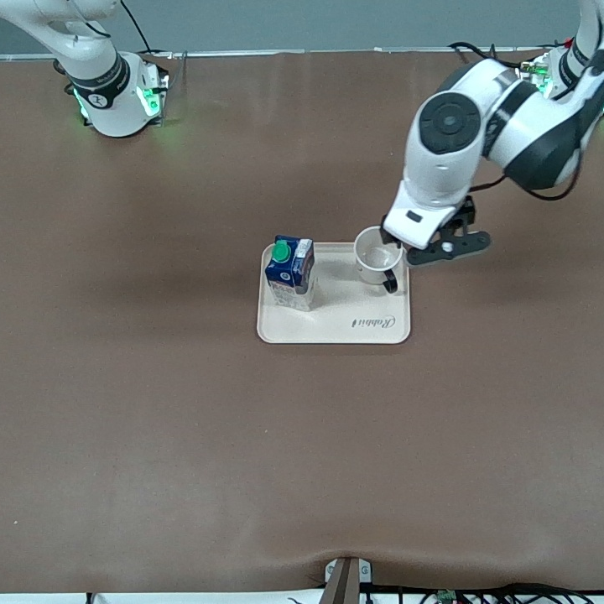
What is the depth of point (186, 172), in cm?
125.0
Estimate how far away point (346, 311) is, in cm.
112.3
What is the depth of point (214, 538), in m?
0.979
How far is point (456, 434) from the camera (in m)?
1.031
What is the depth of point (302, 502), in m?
0.997
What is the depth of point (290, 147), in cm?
126.2
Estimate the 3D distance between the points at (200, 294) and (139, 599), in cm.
56.6
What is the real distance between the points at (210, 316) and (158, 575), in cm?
47.8
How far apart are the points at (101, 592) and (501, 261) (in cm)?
96.8
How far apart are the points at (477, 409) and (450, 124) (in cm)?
62.6
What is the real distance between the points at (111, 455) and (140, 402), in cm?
10.8
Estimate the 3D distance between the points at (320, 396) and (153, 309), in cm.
39.1
